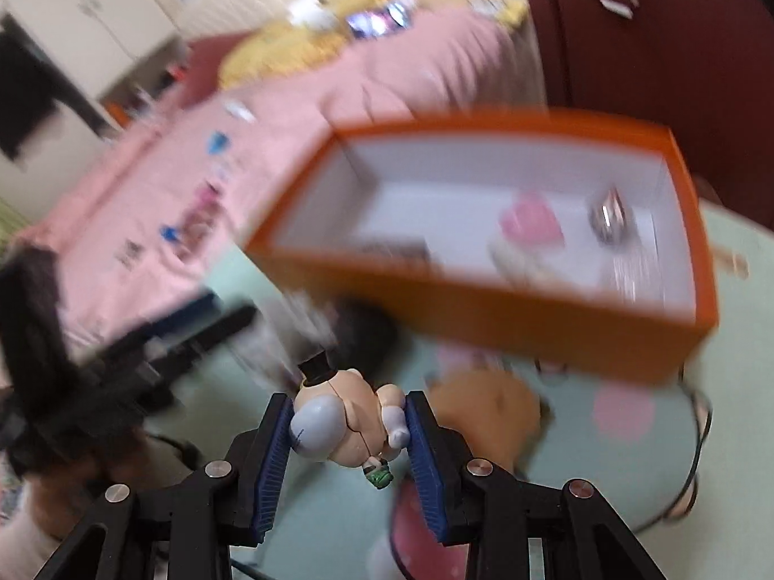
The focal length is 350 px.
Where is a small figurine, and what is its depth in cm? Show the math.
Pixel: (345, 423)
Edges: (296, 396), (406, 446)
Apparent size = √((406 − 296)² + (446 − 396)²) = 121 px
True size ≈ 3.8 cm
Depth = focal length × true size ÷ apparent size = 350 × 3.8 ÷ 121 = 11.0 cm
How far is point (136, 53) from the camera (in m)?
1.223
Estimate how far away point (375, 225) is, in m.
0.258
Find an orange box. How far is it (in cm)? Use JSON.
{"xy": [439, 180], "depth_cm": 23.8}
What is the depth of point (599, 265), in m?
0.165
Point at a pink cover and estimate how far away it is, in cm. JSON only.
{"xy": [455, 58], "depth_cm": 46.3}
